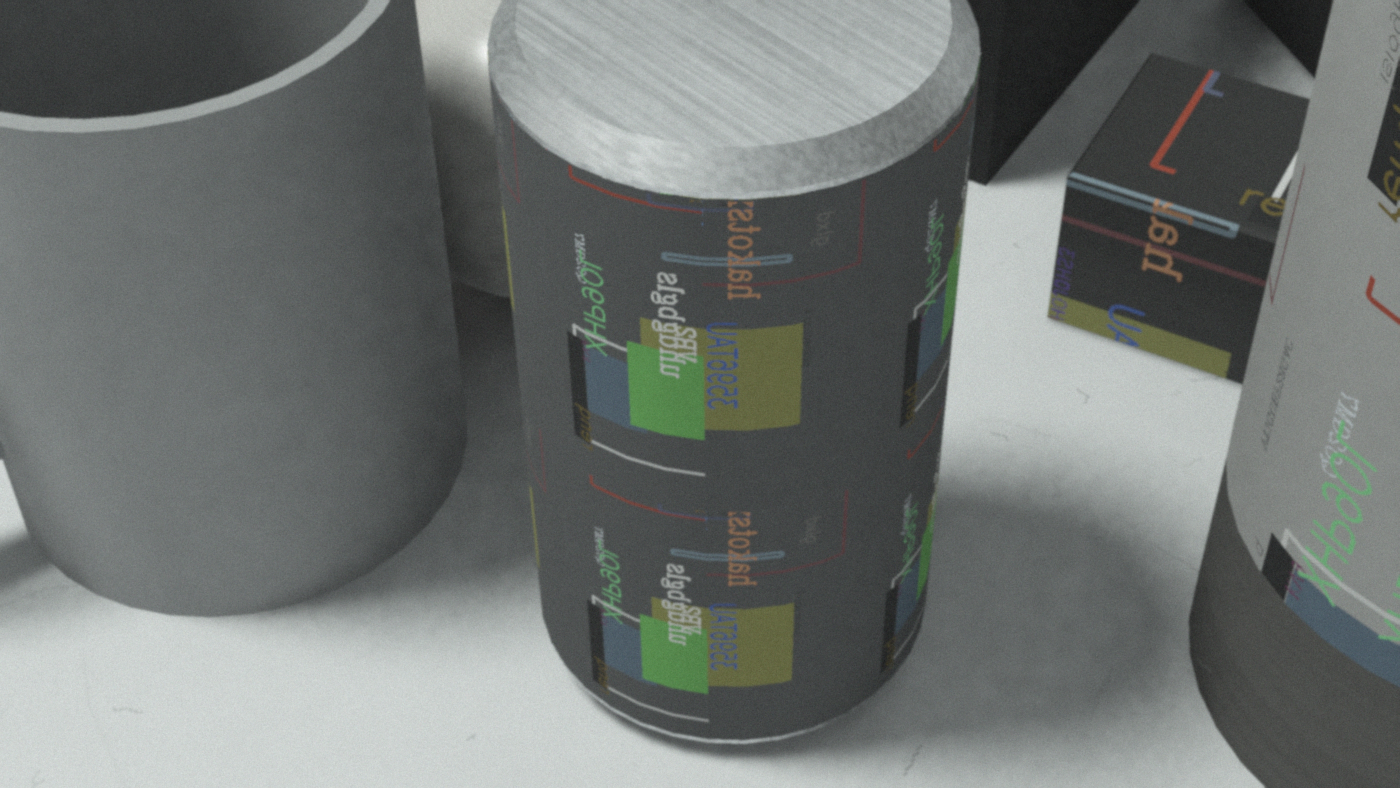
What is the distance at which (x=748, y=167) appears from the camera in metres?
0.262

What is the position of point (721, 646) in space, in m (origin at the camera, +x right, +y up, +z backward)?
(0.003, -0.039, -0.325)

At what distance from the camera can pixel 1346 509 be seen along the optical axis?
29.4 cm

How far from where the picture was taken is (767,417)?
0.290 metres

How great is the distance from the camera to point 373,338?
1.125 ft

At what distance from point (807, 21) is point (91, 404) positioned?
0.131 metres

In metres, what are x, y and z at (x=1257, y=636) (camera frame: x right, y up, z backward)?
(0.086, -0.037, -0.327)

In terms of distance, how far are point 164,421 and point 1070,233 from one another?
17.2cm

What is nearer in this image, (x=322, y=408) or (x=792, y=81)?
(x=792, y=81)

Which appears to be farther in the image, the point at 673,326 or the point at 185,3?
the point at 185,3

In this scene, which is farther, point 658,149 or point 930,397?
point 930,397

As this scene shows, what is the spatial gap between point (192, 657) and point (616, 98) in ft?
0.474

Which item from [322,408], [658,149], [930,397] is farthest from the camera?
[322,408]

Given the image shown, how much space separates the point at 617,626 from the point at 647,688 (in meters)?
0.013

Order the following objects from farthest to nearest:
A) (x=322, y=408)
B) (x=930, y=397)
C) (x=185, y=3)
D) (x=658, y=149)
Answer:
1. (x=185, y=3)
2. (x=322, y=408)
3. (x=930, y=397)
4. (x=658, y=149)

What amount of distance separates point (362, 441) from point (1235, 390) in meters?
0.166

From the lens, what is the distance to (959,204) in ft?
0.954

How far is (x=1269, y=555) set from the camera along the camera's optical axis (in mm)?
316

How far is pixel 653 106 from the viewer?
0.268 m

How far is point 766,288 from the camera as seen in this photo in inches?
10.77

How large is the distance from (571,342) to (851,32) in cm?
5.7

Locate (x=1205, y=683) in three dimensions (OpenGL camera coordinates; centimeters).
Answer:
(8.3, -4.8, -35.0)

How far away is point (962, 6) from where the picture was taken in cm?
28.7
